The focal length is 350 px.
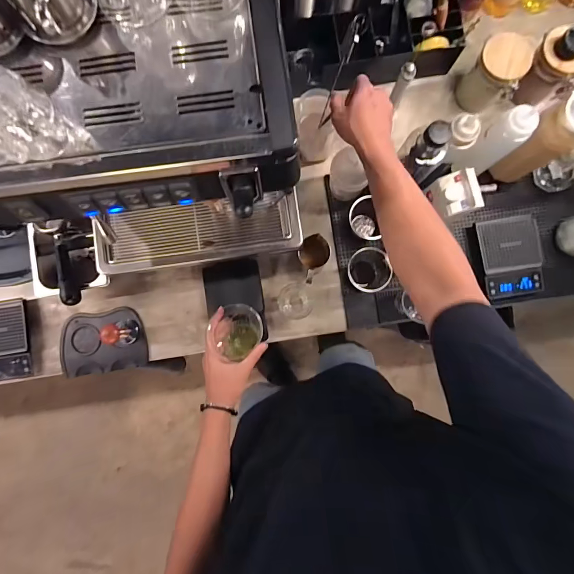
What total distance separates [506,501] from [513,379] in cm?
10.6

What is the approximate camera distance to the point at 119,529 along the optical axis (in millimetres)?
1551

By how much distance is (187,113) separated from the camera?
0.358 metres

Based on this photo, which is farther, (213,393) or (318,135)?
(318,135)

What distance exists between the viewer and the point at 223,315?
61.6 cm

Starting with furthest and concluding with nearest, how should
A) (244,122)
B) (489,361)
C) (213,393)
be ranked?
(213,393)
(244,122)
(489,361)

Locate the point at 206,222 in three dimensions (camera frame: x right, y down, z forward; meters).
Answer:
(-0.157, -0.127, 0.682)

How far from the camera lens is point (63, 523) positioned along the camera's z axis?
1.587 metres

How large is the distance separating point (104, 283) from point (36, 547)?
1.613 m

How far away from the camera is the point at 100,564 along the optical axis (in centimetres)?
153.3

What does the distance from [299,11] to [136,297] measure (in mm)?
755

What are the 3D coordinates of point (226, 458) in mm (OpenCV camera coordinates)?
(-94, 267, 542)

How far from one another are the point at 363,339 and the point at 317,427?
1.096m

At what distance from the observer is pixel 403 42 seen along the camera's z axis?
2.670 feet

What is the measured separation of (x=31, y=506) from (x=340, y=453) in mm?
1834

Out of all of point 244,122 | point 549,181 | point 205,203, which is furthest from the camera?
point 549,181

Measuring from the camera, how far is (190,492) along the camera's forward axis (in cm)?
50.5

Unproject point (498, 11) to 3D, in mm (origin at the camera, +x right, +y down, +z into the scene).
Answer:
(525, -683, 863)

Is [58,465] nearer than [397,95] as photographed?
No

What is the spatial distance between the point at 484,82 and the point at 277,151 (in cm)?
70.1

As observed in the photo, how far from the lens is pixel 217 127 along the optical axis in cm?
35.6

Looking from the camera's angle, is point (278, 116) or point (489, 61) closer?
point (278, 116)

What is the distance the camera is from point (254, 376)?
1.568 metres
